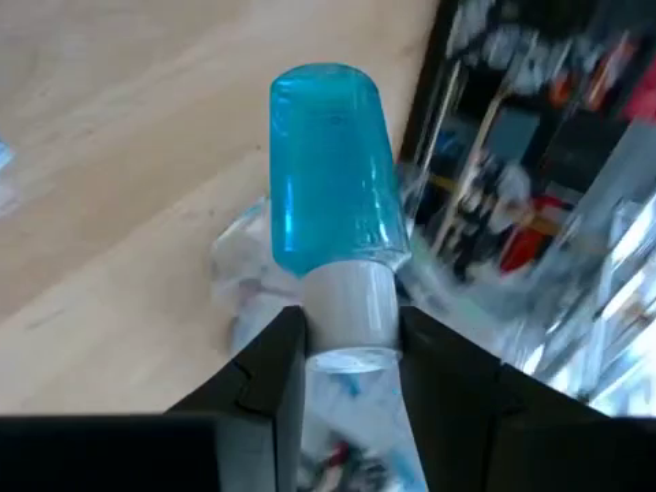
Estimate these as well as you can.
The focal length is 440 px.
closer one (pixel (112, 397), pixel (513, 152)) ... pixel (112, 397)
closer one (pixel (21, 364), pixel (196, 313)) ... pixel (21, 364)
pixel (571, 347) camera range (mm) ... 4640
